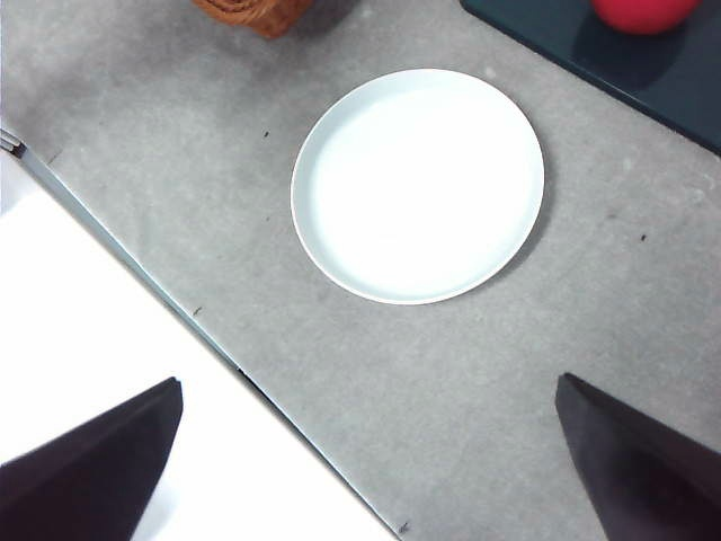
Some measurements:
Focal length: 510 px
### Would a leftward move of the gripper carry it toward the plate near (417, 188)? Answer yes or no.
no

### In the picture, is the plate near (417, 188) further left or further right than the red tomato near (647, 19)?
left

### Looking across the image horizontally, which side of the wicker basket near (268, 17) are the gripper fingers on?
right

